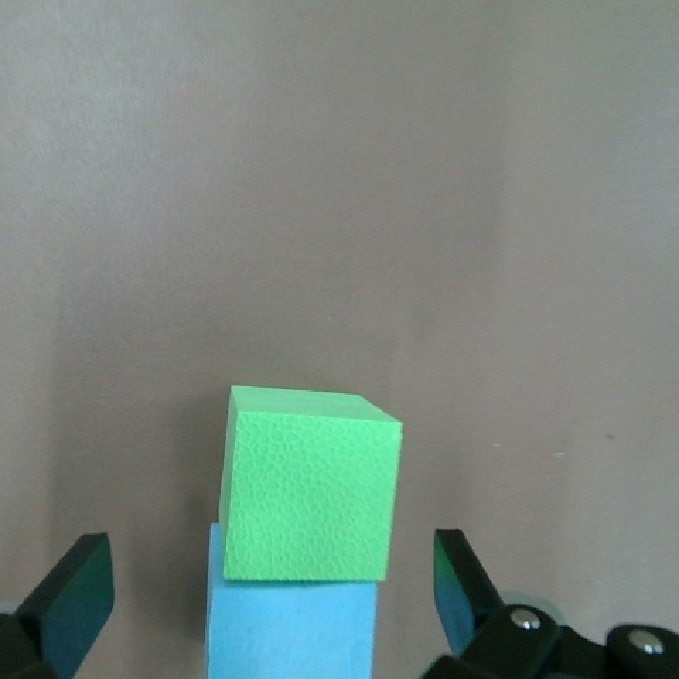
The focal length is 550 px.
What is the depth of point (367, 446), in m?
0.18
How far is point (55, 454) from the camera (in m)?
0.23
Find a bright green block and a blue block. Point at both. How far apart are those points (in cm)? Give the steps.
Bright green block: at (310, 456), depth ≈ 17.8 cm
Blue block: at (272, 630), depth ≈ 18.1 cm
Difference in the image plane ≈ 6.0 cm
Depth difference = 18.1 − 17.8 = 0.3 cm
Straight-line distance = √(difference in the image plane² + depth difference²) = √(6.0² + 0.3²) = 6.0 cm
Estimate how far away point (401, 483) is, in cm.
26.4
